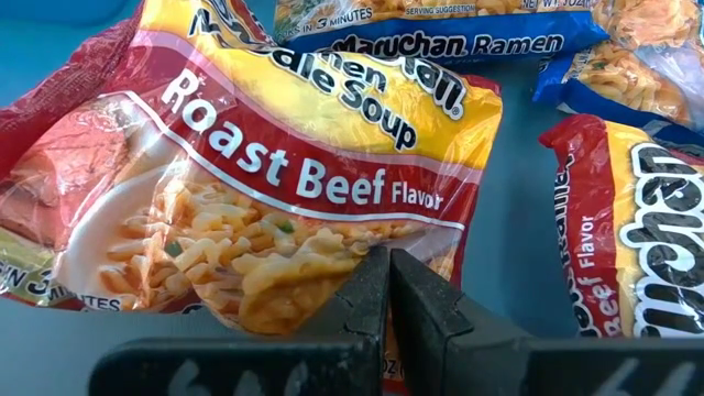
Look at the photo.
Where does the red Maruchan packet seen at (x=221, y=158) sit laterally compared with the fingertips in centimeters? Left: 4.3 centimetres.
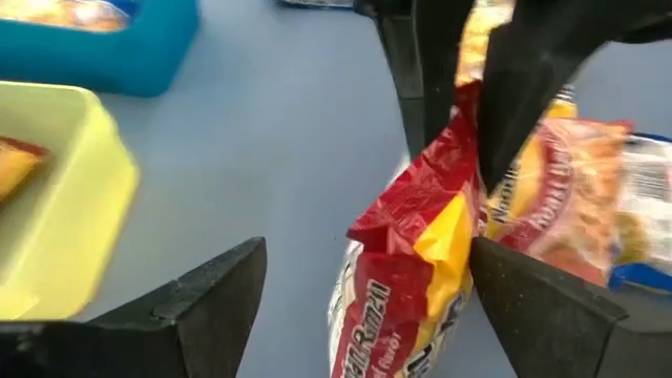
Where does the red Maruchan packet seen at (x=402, y=290) sit laterally compared with the fingertips in centimeters? Right: 0.6 centimetres.
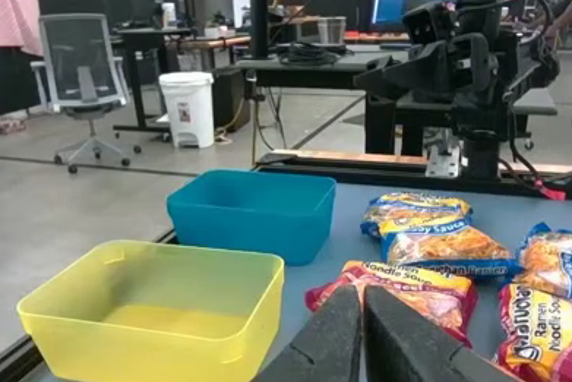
Where does the blue bin seen at (x=288, y=218) sit laterally compared with the fingertips in centimeters? Left: 4.2 centimetres.
